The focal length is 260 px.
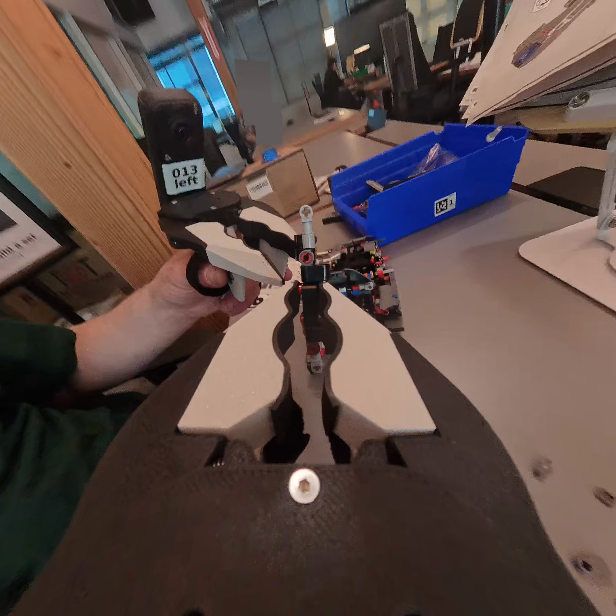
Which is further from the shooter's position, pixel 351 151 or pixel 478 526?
pixel 351 151

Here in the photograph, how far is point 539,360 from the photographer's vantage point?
10.07 inches

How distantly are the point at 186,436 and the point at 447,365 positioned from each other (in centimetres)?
28.8

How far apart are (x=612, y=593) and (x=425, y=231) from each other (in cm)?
45.6

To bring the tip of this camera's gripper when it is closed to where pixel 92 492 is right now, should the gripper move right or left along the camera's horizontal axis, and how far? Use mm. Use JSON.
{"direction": "left", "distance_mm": 44}

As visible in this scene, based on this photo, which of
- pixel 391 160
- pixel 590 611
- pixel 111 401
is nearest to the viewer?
pixel 590 611

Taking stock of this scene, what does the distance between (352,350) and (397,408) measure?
24mm

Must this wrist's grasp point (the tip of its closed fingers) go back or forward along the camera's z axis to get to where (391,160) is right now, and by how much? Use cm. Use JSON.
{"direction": "forward", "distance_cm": 43.9}

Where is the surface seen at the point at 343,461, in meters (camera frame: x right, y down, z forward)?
(0.034, 0.148, 0.249)

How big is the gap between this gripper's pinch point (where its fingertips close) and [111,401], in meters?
0.384

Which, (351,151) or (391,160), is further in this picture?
(351,151)

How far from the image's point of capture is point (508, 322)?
11.69 inches

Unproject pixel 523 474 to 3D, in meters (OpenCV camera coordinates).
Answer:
(0.167, 0.129, 0.200)

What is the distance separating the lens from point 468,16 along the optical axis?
7.072 ft

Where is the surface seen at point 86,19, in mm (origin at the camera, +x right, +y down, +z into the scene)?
(-2682, -3490, 3129)

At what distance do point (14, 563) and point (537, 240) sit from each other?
0.633 metres

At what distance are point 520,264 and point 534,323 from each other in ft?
0.352

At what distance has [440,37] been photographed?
3.291m

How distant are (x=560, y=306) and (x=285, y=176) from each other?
0.632 meters

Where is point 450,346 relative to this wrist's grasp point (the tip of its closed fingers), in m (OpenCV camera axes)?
(0.164, 0.059, 0.146)

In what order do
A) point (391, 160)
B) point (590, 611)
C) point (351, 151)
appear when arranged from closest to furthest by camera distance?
point (590, 611) → point (391, 160) → point (351, 151)

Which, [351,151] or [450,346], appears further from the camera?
[351,151]

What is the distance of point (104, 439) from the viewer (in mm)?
292

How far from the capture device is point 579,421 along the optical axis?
0.698 ft

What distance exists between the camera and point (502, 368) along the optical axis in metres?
0.262

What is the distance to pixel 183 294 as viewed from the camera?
27.8 centimetres

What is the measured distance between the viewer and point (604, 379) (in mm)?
227
